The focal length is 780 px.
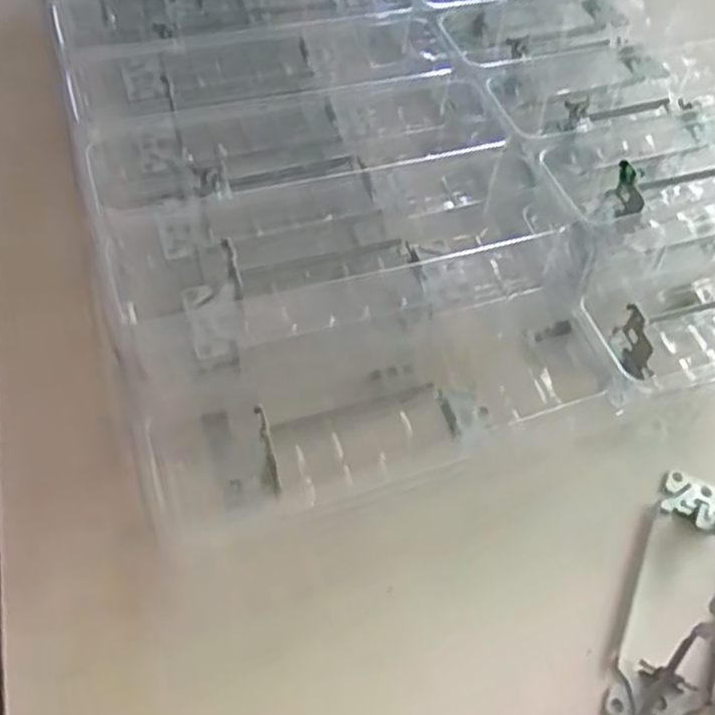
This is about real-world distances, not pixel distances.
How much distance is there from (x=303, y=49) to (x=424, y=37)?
2.30 inches

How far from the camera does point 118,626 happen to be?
30.1cm

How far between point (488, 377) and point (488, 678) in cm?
10.9

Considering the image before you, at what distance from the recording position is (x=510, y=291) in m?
0.30

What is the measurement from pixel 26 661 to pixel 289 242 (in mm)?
179

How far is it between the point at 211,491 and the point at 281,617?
5.3 centimetres

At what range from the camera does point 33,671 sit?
299 millimetres

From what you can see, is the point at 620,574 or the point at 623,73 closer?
the point at 620,574

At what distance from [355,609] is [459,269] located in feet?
0.43

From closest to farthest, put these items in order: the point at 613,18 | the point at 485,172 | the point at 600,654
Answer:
the point at 600,654 → the point at 485,172 → the point at 613,18

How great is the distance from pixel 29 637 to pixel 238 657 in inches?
3.06

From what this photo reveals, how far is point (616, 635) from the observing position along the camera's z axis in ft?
0.97

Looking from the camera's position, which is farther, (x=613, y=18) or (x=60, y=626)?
(x=613, y=18)

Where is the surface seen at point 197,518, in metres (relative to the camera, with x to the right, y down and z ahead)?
(-0.059, 0.059, 0.305)

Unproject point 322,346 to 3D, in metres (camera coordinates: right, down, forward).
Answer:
(-0.012, -0.005, 0.291)

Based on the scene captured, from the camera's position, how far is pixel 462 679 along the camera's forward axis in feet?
0.92

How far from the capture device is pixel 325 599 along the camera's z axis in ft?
0.96

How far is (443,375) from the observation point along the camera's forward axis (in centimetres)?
30.6

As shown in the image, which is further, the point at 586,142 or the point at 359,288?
the point at 586,142

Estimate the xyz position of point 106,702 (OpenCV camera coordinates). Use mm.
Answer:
(-87, 120, 292)

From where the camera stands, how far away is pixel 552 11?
1.282 ft

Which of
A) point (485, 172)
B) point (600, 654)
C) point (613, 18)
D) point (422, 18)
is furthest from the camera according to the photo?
point (613, 18)

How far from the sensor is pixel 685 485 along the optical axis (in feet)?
1.08
